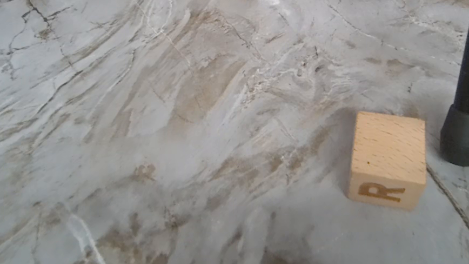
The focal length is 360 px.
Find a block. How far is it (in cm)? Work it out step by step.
Position in the image: (387, 167)
Opposite edges: (384, 205), (396, 116)
Size in pixels = √((396 − 384)² + (205 − 116)²) = 90 px
Physical size ≈ 3.8 cm
Distance from the camera = focal length × physical size / size in pixels = 360 × 3.8 / 90 = 15.2 cm
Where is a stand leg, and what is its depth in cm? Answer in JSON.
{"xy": [463, 136], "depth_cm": 16.2}
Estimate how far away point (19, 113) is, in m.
0.24
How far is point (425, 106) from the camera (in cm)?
19.6
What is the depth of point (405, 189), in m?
0.15
